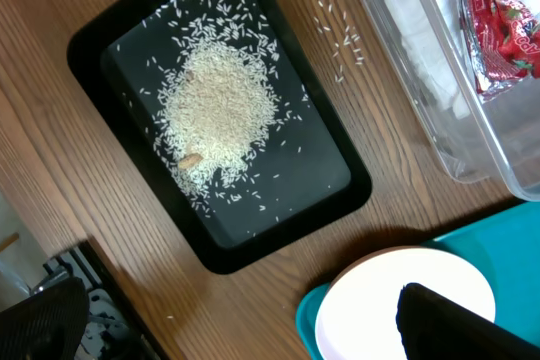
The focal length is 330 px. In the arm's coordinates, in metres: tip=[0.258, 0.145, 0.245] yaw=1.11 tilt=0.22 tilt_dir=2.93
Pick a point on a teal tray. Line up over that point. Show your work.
Teal tray: at (510, 244)
Spot straight below the gripper: (257, 156)
Offset right in the picture ~ 0.272 m
Offset up in the picture ~ -0.088 m
Picture right, in the arm's axes = (cos(yaw), sin(yaw)) = (cos(1.11), sin(1.11)) = (0.445, 0.896)
Picture up, in the arm's axes = (-sin(yaw), cos(yaw)) = (-0.896, 0.445)
Move = offset right * picture right + offset up * picture up = 0.272 * (0.445, 0.896) + (-0.088) * (-0.896, 0.445) = (0.200, 0.205) m
Goal = tip + move = (0.258, 0.145) + (0.200, 0.205) = (0.458, 0.350) m
Length of the move = sqrt(0.200**2 + 0.205**2) = 0.286 m
Lined up before the move (within 0.02 m)? 0.286 >= 0.02, so no
